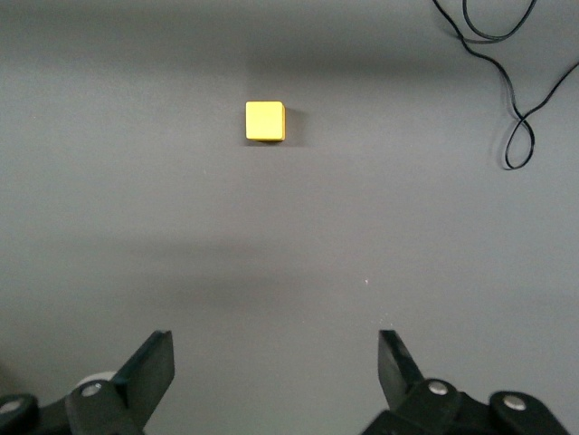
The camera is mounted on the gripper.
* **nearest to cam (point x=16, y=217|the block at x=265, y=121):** The block at x=265, y=121
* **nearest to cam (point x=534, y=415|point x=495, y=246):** Point x=534, y=415
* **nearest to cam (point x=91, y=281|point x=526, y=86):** Point x=526, y=86
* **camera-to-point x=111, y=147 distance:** 554 mm
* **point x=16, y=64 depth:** 541 mm
